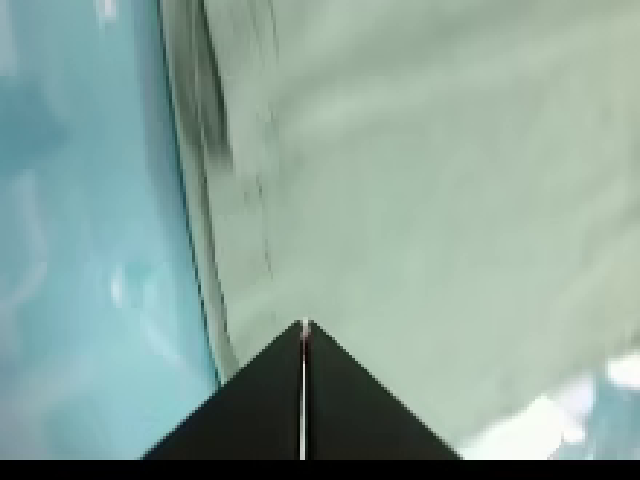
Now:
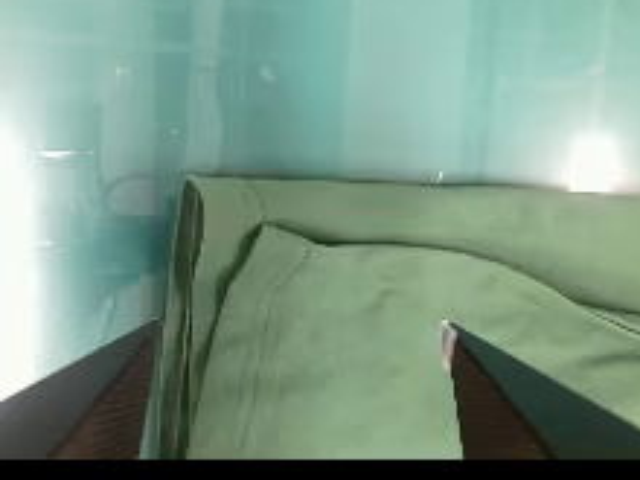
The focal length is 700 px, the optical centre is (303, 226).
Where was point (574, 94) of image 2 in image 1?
out of view
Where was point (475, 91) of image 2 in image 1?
out of view
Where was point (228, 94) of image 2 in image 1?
out of view
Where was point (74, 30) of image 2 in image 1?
out of view
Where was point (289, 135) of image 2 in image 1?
out of view
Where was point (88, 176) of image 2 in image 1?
out of view
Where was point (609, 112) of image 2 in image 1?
out of view
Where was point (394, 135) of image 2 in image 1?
out of view
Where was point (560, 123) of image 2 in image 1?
out of view
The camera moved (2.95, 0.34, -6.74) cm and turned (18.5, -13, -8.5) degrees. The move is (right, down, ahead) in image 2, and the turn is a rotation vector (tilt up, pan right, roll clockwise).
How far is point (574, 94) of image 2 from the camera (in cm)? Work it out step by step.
Same point in image 1: out of view, so can't triangulate
Depth by eye ≈ 33.5 cm
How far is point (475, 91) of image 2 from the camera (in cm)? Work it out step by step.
Same point in image 1: out of view, so can't triangulate
Depth by eye ≈ 32.0 cm
